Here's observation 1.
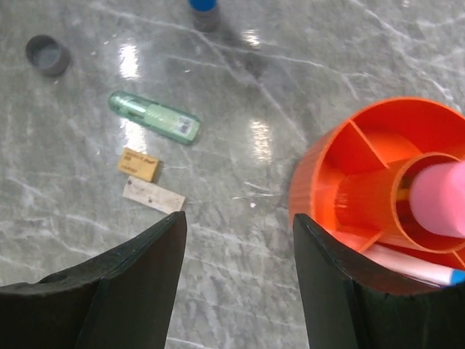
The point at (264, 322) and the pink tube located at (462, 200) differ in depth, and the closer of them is the pink tube located at (462, 200).
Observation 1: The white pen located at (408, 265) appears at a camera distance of 226 millimeters.
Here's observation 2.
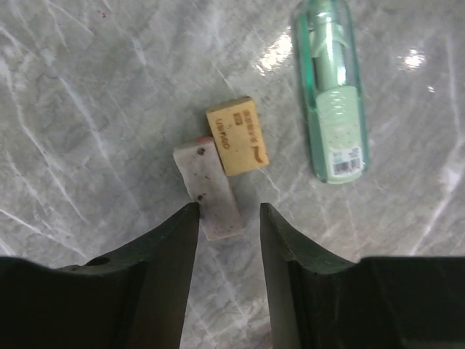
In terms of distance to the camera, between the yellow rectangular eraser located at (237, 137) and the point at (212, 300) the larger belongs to the point at (212, 300).
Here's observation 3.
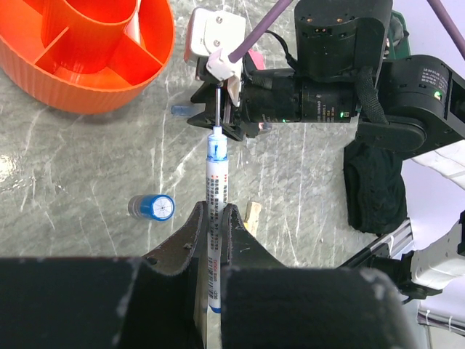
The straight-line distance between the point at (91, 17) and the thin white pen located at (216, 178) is 235 millimeters.
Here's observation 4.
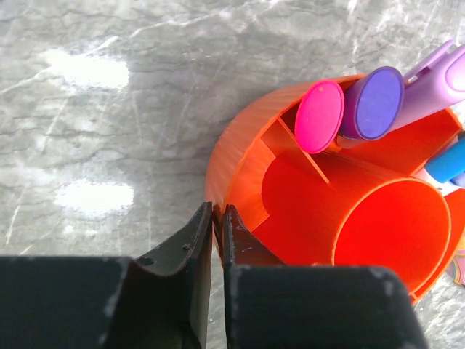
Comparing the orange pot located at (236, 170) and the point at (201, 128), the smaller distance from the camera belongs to the orange pot located at (236, 170).
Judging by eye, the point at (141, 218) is 216 millimeters from the camera.
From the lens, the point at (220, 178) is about 149 millimeters away.
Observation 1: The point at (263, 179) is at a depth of 313 millimeters.
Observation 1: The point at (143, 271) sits 96 millimeters from the camera.
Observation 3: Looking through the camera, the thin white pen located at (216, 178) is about 136 millimeters away.
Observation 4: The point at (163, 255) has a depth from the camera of 79 millimeters.
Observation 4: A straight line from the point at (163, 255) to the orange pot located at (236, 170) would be 58 millimeters long.
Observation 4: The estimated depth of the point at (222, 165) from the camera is 152 millimeters.
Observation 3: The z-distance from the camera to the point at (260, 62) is 438 millimeters.
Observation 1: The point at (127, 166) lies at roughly 299 millimeters from the camera.
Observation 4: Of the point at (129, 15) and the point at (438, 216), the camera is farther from the point at (129, 15).
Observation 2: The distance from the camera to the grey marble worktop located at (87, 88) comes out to 128 millimeters.
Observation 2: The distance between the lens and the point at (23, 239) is 158 millimeters.
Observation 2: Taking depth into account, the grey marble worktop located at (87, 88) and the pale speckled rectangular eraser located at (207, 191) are 72 millimeters apart.
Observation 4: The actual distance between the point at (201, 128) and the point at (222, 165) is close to 66 millimeters.
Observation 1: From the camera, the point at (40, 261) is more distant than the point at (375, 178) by 81 millimeters.
